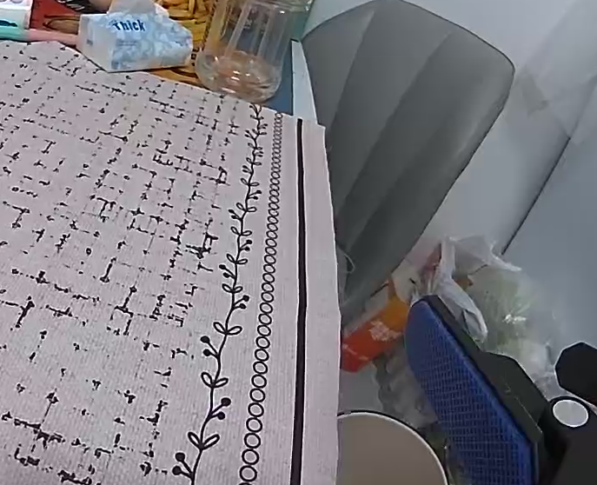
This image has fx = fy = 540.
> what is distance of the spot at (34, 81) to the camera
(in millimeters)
about 538mm
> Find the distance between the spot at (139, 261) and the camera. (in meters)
about 0.390m
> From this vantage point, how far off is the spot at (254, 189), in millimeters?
about 529mm
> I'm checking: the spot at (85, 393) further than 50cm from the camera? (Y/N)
N
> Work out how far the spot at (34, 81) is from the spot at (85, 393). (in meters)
about 0.412m
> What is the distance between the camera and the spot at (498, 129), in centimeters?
about 124.0cm
